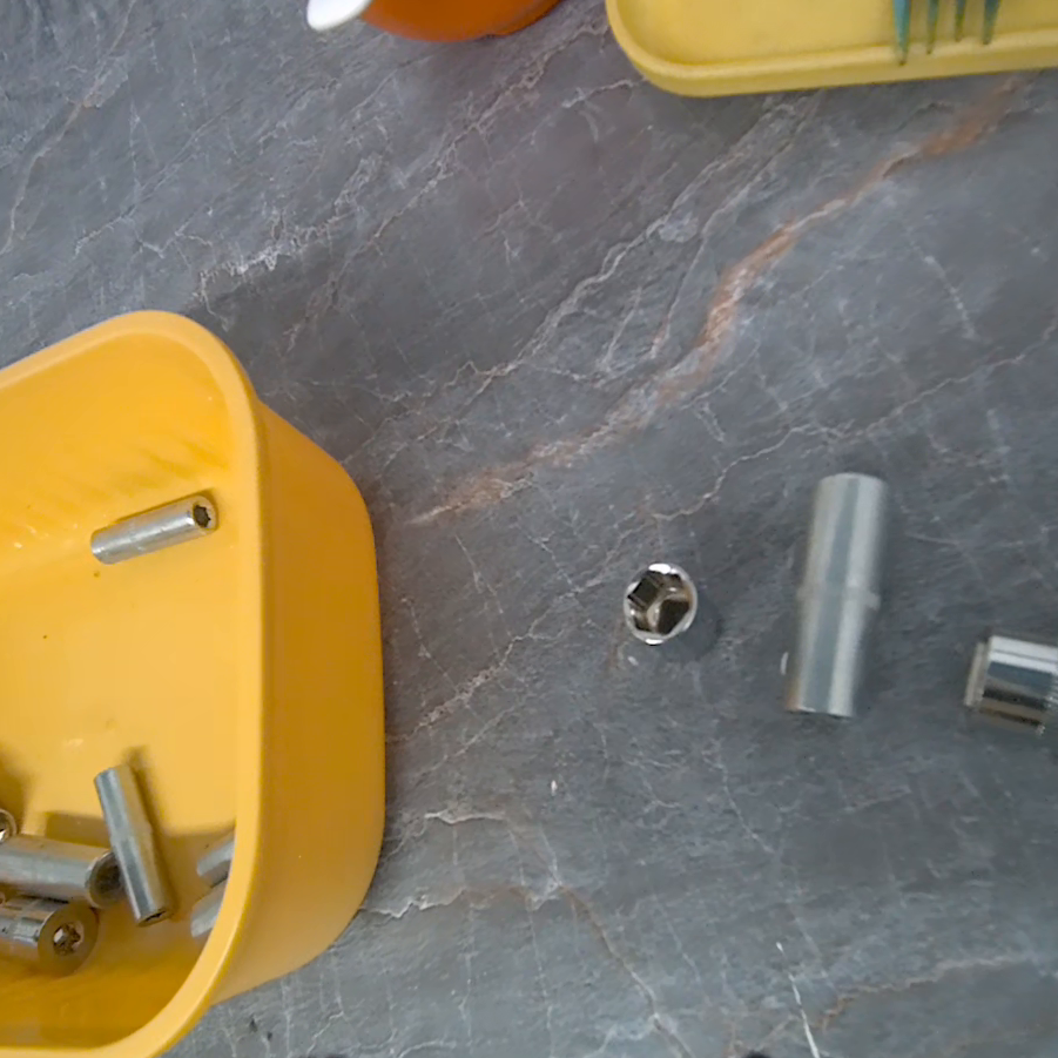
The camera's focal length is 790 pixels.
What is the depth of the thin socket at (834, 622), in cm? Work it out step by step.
True size ≈ 4.7 cm
Edge pixels: (822, 713), (855, 474)
Size in the image = √((855 − 822)² + (713 − 474)²) = 241 px
Depth = focal length × true size ÷ size in the image = 790 × 4.7 ÷ 241 = 15.4 cm
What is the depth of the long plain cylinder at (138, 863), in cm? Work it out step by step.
True size ≈ 4.7 cm
Edge pixels: (113, 767), (154, 920)
Size in the image = √((154 − 113)² + (920 − 767)²) = 158 px
Depth = focal length × true size ÷ size in the image = 790 × 4.7 ÷ 158 = 23.5 cm
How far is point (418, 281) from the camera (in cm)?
24.3
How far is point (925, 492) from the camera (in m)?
0.173
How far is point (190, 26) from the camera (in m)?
0.312
